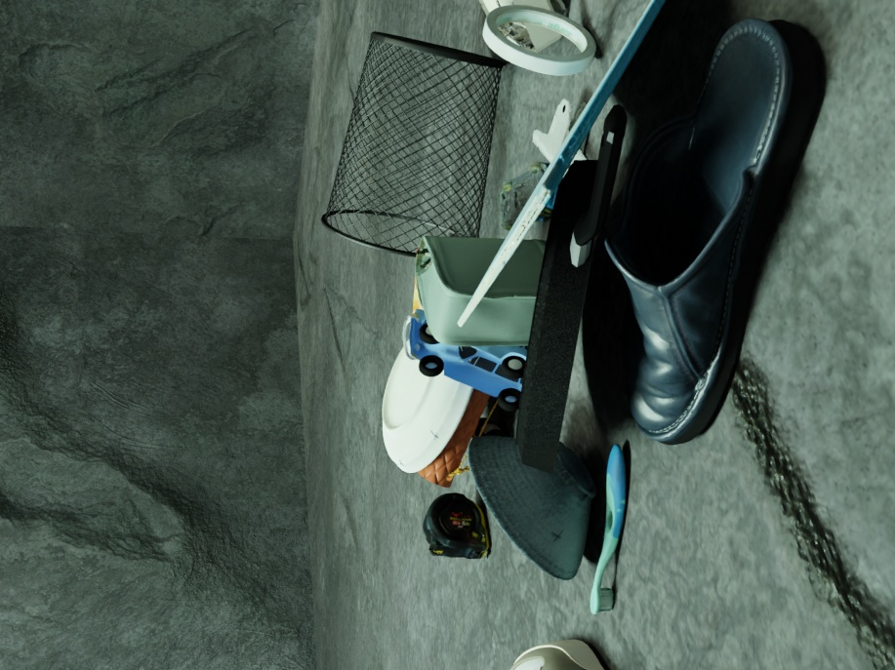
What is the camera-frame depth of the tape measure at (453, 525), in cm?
101.0
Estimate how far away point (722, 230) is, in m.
0.494
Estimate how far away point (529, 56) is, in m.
0.723
